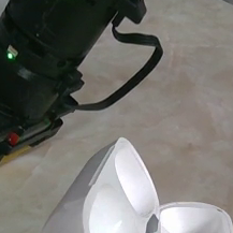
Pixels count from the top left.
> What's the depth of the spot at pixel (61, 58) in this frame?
Somewhere near 27.5 centimeters.
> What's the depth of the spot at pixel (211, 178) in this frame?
Somewhere near 38.8 centimeters.
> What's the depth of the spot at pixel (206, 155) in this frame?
Somewhere near 41.7 centimeters.
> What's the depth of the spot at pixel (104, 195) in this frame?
Somewhere near 7.9 centimeters.
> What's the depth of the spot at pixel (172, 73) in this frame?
Somewhere near 54.1 centimeters.
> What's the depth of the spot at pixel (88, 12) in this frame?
Somewhere near 25.5 centimeters.
